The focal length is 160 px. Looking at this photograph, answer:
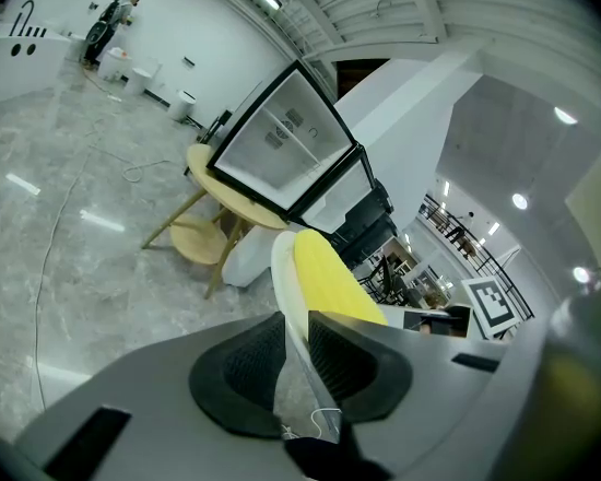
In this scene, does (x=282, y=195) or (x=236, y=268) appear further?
(x=236, y=268)

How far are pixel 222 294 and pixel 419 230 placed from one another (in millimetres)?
6612

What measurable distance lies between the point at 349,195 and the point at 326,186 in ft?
0.782

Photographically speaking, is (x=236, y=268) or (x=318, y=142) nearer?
(x=318, y=142)

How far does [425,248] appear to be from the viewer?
5.166 metres

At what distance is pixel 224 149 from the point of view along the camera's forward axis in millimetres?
474

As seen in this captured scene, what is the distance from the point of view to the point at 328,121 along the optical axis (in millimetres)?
591

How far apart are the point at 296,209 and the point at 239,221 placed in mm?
280

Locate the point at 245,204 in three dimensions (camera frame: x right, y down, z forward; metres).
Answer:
(-0.209, -0.135, 0.597)

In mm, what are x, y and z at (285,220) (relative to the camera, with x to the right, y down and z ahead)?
(-70, -97, 782)

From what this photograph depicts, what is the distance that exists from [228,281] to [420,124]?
1.657 meters

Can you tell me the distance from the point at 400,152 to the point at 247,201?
3.087ft

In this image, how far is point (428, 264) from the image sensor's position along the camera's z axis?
4986 millimetres

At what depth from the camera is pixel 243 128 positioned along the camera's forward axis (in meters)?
0.449

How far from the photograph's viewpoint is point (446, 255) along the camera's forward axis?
4.704 meters

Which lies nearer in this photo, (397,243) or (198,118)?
(198,118)

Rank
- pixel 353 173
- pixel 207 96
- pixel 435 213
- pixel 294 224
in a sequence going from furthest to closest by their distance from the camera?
pixel 435 213 → pixel 207 96 → pixel 294 224 → pixel 353 173

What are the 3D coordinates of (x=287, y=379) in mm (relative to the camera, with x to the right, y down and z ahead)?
(-67, 844, 832)

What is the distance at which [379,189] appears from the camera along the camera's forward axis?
1174 mm

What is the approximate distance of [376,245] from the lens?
7.082ft

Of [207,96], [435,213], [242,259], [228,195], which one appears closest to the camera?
[228,195]

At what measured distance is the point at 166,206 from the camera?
1.107 m

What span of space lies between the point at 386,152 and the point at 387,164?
0.317 ft
